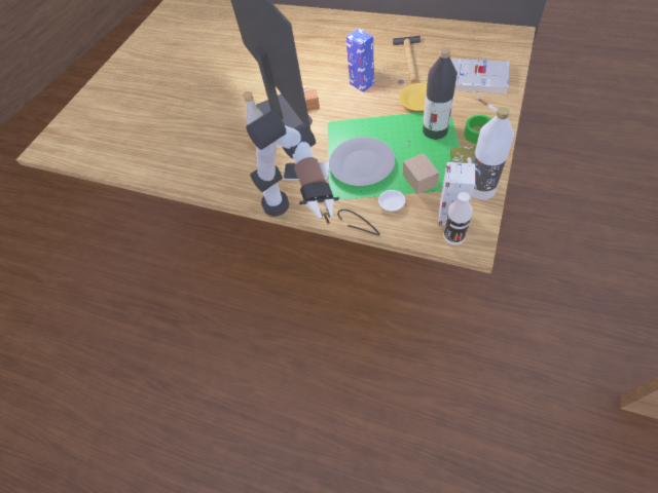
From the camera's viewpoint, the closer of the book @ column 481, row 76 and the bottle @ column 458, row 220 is the bottle.
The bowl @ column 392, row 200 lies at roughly 139 centimeters from the camera.
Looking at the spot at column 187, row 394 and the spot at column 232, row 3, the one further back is the spot at column 187, row 394.
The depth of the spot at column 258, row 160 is 118 centimeters.
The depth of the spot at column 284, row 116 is 165 centimeters.
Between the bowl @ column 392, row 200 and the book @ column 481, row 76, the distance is 65 centimeters.
